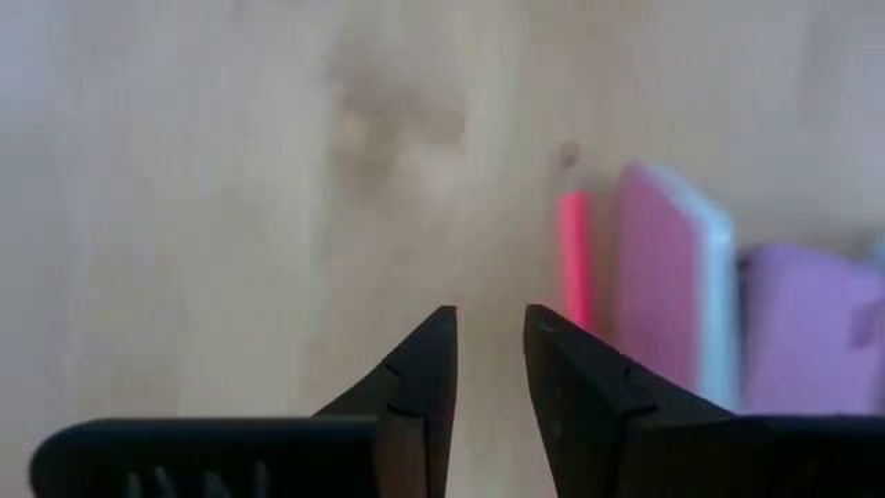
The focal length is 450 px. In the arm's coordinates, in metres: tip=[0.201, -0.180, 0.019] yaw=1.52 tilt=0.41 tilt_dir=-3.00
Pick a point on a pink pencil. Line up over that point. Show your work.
Pink pencil: pixel (573, 208)
Where the gripper would land: (487, 320)
Offset right in the picture ≈ 0.026 m
Offset up in the picture ≈ 0.034 m
Picture right, in the arm's axes = (cos(yaw), sin(yaw)) = (cos(1.52), sin(1.52)) = (0.051, 0.999)
Picture up, in the arm's axes = (-sin(yaw), cos(yaw)) = (-0.999, 0.051)
Move = offset right × picture right + offset up × picture up = 0.026 × (0.051, 0.999) + 0.034 × (-0.999, 0.051) = (-0.033, 0.028) m
Target = tip + move = (0.201, -0.180) + (-0.033, 0.028) = (0.168, -0.152) m
Distance to move = √((-0.033)² + 0.028²) = 0.043 m
Already lined up (within 0.02 m)? 0.043 ≥ 0.02, so no
